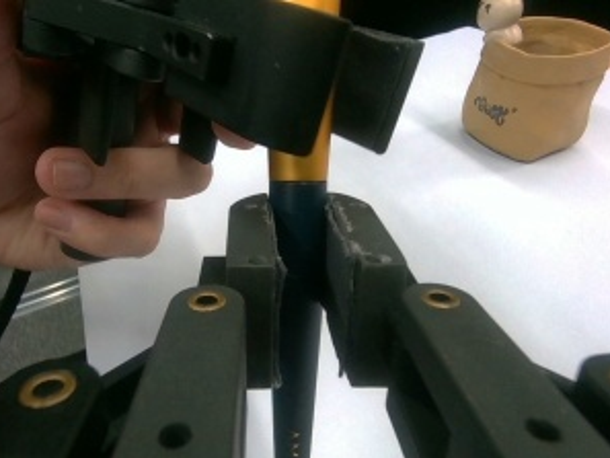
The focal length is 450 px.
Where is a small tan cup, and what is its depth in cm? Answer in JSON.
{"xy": [539, 77], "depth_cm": 28.3}
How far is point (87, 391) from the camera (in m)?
0.059
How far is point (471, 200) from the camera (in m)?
0.299
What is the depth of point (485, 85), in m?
0.318
